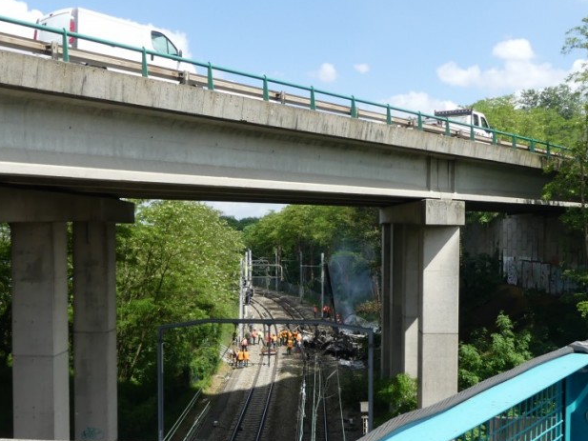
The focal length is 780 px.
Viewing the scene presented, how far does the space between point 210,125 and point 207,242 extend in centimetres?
2059

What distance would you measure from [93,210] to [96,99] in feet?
28.9

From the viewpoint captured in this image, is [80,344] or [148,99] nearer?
[148,99]

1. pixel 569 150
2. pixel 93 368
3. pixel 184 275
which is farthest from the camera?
pixel 184 275

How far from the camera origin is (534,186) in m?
28.0

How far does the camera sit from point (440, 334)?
22.7 m

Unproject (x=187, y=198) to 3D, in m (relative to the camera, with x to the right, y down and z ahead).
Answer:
(-3.29, -0.67, 23.85)

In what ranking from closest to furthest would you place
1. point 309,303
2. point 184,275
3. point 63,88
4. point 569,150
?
1. point 63,88
2. point 569,150
3. point 184,275
4. point 309,303

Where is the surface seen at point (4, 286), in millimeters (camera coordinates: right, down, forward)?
(-12021, 2715, 31551)

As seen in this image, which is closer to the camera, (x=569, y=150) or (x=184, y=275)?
(x=569, y=150)

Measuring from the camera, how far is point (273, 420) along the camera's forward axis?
30.8m

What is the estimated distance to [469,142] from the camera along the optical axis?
73.2ft

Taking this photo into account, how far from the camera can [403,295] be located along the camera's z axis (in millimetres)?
27007

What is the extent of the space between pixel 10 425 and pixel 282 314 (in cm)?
4491

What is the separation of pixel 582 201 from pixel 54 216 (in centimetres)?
1785

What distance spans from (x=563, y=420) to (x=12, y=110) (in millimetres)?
11695

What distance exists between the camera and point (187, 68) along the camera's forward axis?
15.6 metres

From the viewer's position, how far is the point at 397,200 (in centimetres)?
2369

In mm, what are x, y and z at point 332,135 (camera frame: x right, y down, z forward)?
(858, -1919, 17957)

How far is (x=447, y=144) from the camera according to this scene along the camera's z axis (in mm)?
21591

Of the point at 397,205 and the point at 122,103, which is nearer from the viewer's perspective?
the point at 122,103

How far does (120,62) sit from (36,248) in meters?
6.70

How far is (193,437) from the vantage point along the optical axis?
92.8 ft
